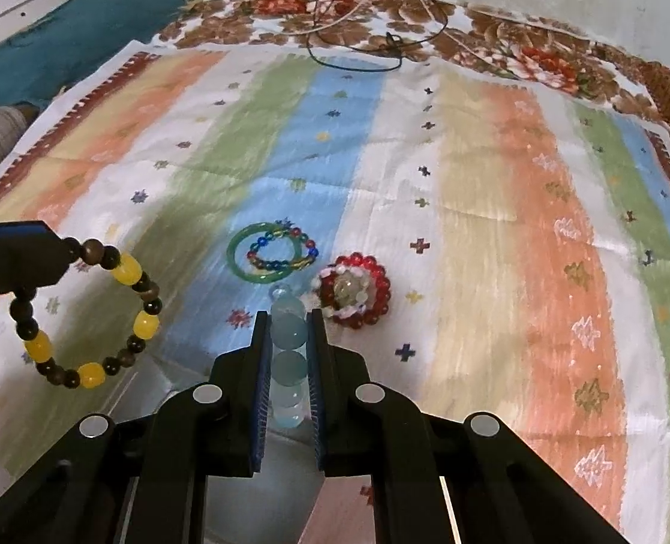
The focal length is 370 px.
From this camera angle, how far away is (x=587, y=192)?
0.429 meters

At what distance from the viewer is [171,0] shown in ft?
2.495

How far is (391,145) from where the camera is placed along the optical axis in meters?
0.459

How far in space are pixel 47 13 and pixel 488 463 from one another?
132.0 cm

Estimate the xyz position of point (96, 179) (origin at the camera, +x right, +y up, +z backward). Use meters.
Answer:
(-0.326, 0.122, -0.419)

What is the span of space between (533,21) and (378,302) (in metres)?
0.908

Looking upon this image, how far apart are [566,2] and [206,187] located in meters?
1.010

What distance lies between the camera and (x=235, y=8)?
785 millimetres

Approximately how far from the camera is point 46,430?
221 mm

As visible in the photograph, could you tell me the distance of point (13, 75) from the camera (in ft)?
1.608

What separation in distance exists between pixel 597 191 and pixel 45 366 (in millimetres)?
616

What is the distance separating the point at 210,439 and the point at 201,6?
112.6 centimetres

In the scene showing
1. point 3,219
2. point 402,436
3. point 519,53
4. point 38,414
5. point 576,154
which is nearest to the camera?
point 402,436

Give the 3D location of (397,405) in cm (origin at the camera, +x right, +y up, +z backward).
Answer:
(1.5, -3.1, -8.0)

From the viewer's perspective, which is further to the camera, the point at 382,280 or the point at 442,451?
the point at 382,280

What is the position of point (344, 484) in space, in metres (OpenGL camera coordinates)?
(0.010, -0.150, -0.229)

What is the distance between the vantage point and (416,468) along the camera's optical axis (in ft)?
0.207

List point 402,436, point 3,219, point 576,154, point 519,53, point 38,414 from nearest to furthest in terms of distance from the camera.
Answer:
point 402,436, point 38,414, point 3,219, point 576,154, point 519,53

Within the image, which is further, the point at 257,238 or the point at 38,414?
the point at 257,238

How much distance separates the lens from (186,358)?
286mm

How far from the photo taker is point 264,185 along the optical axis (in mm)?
417

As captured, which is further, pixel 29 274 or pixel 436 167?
pixel 436 167

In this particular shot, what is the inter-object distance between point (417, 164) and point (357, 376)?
390mm
